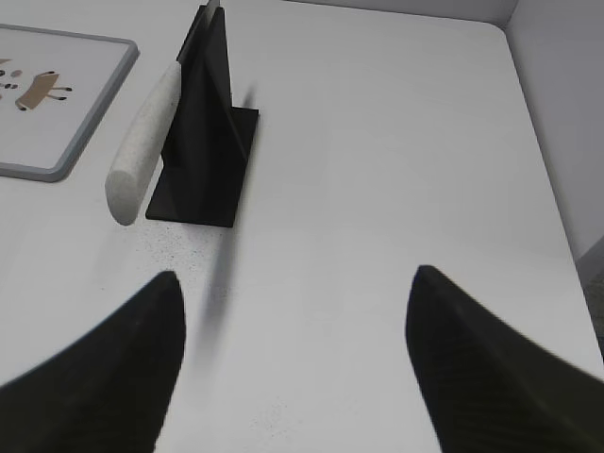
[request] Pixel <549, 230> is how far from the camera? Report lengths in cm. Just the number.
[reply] 43.0
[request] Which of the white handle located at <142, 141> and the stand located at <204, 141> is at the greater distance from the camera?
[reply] stand
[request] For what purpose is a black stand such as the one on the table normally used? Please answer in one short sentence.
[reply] A stand is normally used to hold or support another item in a raised position.
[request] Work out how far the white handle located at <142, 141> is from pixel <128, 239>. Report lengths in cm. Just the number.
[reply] 15.7
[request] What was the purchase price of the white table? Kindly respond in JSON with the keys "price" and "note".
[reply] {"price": null, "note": "The purchase price cannot be determined from the photo."}
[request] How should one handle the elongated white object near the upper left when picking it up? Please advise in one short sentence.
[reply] It should be grasped gently around its body and lifted slowly, so that the black structure beside it is not tipped over.
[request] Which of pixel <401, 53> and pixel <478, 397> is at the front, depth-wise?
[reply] pixel <478, 397>
